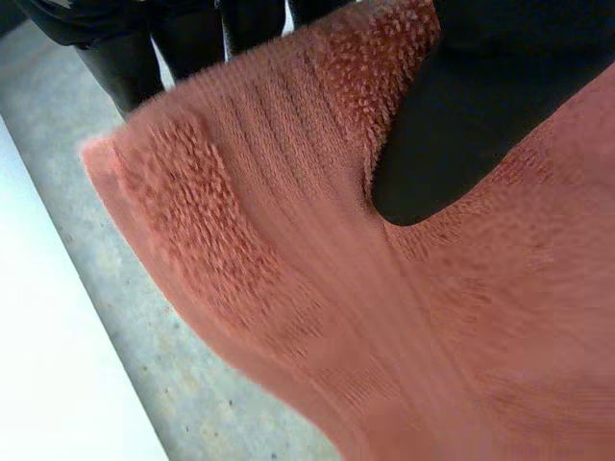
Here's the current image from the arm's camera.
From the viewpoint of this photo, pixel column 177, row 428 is 54.4 cm away.
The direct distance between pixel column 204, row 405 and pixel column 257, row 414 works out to 8.2 cm.
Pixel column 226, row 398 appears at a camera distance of 54.3 cm.
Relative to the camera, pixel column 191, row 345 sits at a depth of 57.8 cm.
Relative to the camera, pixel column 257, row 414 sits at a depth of 52.7 cm.
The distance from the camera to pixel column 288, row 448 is 50.8 cm.
